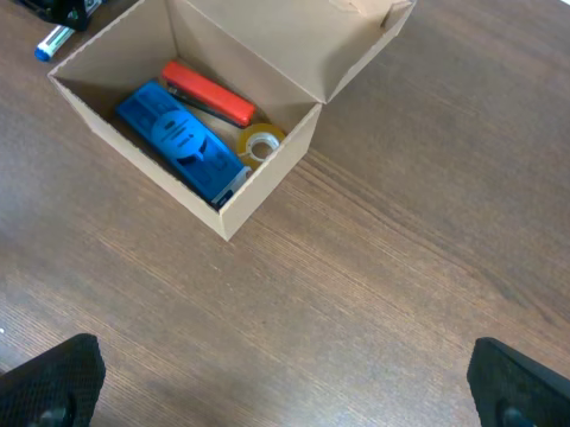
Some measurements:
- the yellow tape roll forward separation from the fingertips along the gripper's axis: 13.4 inches
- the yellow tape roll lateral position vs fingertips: 1.2 inches left
